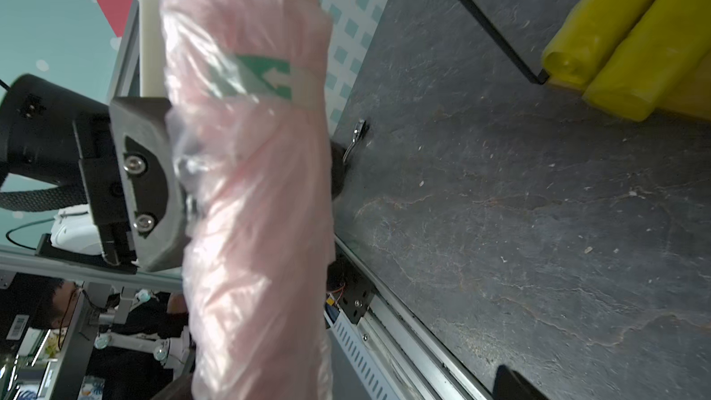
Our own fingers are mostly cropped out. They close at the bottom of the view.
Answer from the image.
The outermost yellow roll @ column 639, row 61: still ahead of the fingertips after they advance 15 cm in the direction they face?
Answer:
yes
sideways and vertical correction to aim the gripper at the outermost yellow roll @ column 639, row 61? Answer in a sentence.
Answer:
Depth aside, aligning with the outermost yellow roll @ column 639, row 61 needs a move of 22.9 cm right and 9.1 cm up.
